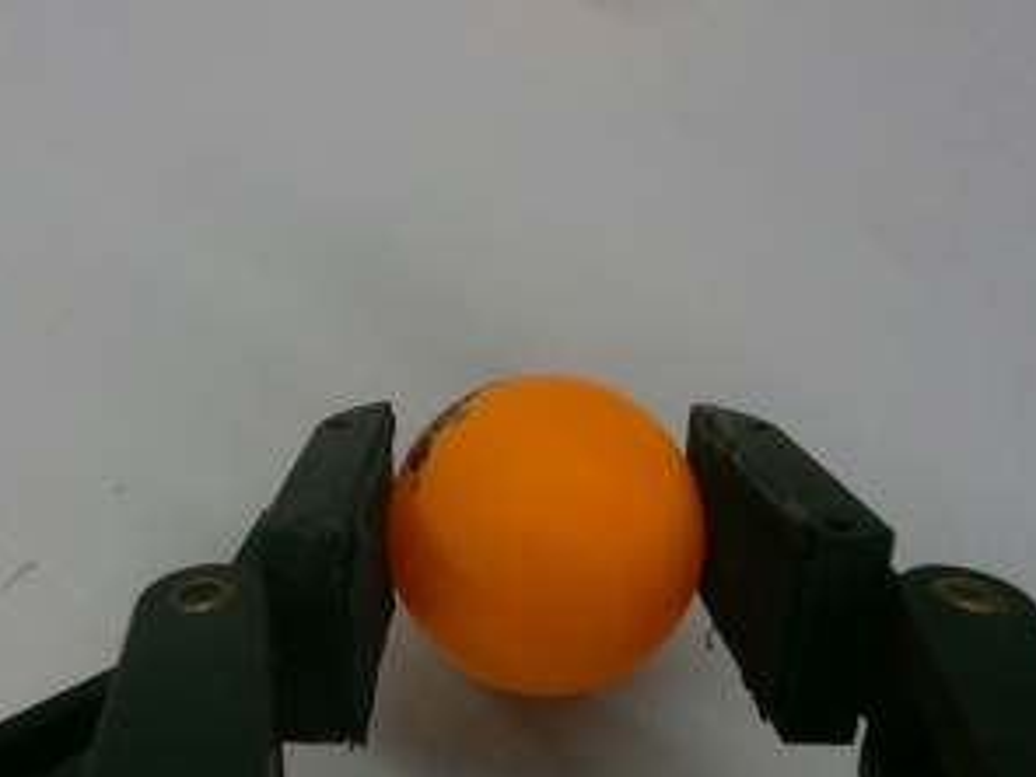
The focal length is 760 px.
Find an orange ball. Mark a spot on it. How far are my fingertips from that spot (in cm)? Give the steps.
Where the fingertips would meet: pixel (538, 462), depth: about 11.2 cm
Orange ball: pixel (544, 526), depth: about 7.3 cm
Forward = object depth - fingertip depth = 7.3 - 11.2 = -3.9 cm
Right of the fingertips: about -0.3 cm
Down from the fingertips: about 0.4 cm
Straight-line distance = sqrt(forward^2 + right^2 + down^2) = sqrt((-3.9)^2 + (-0.3)^2 + 0.4^2) = 3.9 cm
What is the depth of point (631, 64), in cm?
17.3
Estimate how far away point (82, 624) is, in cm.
11.8
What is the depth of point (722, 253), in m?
0.155
